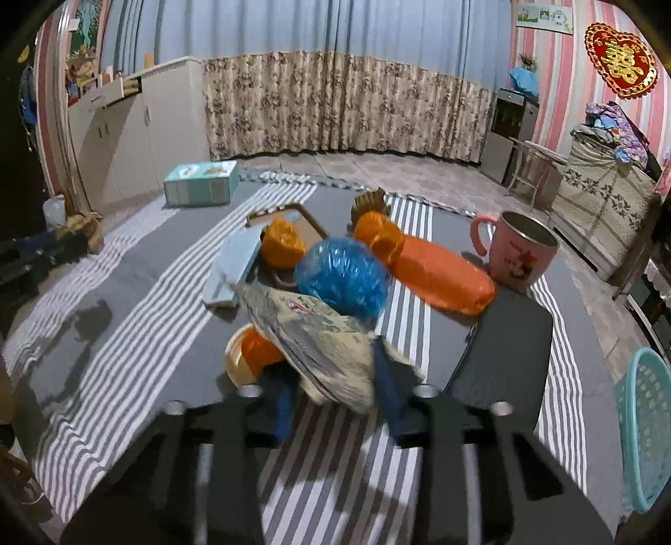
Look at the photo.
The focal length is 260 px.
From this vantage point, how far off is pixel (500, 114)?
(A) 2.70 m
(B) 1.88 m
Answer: (B)
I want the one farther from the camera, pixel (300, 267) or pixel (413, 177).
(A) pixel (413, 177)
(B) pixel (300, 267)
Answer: (A)
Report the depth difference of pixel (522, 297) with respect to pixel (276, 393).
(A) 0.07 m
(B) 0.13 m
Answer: (B)
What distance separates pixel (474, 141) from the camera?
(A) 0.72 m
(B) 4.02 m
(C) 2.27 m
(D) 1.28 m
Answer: (C)
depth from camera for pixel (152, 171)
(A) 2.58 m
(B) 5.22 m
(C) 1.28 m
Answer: (C)
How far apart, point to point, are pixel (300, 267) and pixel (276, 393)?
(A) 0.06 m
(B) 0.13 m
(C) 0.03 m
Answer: (B)
